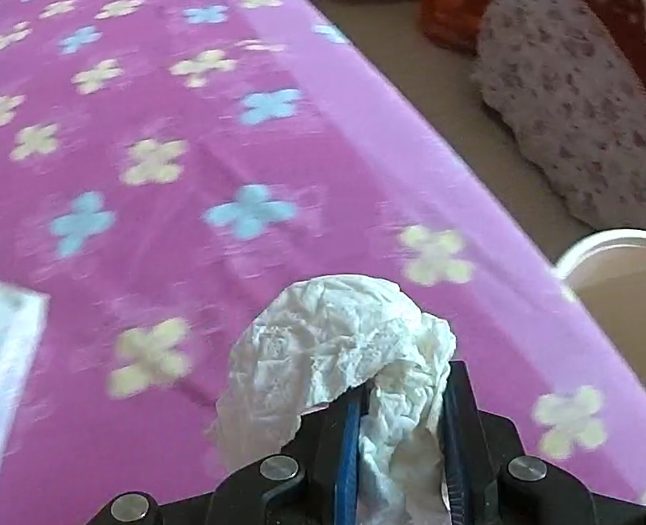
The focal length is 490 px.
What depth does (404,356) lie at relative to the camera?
109 mm

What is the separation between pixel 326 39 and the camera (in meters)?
0.361

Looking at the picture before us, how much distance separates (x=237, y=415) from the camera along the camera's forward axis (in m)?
0.116

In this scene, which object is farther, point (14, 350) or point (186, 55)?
point (186, 55)

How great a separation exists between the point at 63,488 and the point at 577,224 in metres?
0.925

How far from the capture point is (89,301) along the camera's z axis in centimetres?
21.8

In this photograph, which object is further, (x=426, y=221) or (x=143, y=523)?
(x=426, y=221)

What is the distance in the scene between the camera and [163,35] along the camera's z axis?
0.358 m

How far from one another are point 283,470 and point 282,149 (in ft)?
0.750

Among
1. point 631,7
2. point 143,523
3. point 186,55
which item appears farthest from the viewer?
point 631,7

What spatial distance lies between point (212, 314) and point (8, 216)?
0.148m

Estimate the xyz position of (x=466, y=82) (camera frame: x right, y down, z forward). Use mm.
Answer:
(336, -438, 1091)

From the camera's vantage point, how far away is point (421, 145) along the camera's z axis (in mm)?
292

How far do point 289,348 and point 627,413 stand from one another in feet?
0.593

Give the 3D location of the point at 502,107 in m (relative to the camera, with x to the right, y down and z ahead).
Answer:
(0.369, -0.328, 0.945)

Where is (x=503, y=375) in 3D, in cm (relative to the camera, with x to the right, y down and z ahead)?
(8.0, 5.2, 20.6)

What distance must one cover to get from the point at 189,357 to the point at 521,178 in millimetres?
867

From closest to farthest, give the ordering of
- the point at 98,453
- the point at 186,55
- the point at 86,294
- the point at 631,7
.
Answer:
the point at 98,453
the point at 86,294
the point at 186,55
the point at 631,7

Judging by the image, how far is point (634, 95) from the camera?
0.597 meters

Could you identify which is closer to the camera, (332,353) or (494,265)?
(332,353)

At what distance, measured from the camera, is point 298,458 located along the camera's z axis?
0.272ft

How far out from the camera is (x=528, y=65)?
2.683ft

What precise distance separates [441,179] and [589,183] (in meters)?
0.651
